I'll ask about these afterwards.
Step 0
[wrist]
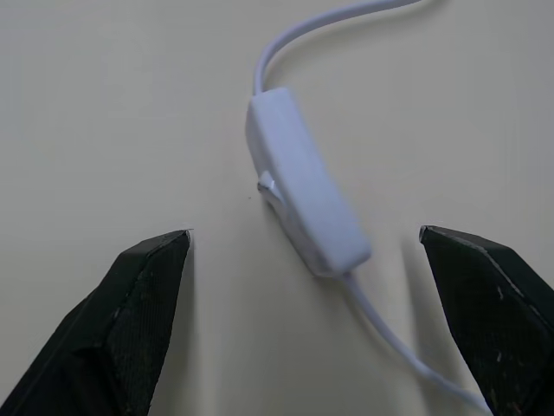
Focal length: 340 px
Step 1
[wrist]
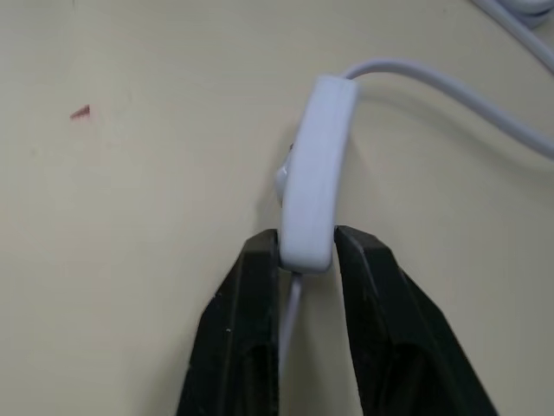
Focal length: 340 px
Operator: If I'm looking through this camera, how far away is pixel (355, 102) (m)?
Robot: I'd estimate 0.102 meters.
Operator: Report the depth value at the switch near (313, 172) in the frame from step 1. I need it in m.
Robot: The camera is 0.091 meters from the switch near (313, 172) in the frame from step 1.
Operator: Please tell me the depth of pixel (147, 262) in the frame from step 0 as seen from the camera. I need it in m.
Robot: Estimated at 0.073 meters.
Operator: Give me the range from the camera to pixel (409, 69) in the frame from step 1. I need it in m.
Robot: The camera is 0.128 meters from pixel (409, 69) in the frame from step 1.
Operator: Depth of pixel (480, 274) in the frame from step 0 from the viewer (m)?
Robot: Depth: 0.072 meters.
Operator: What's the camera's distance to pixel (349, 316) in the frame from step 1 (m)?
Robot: Its depth is about 0.083 meters.
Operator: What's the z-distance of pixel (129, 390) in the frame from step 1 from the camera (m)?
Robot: Roughly 0.091 meters from the viewpoint.
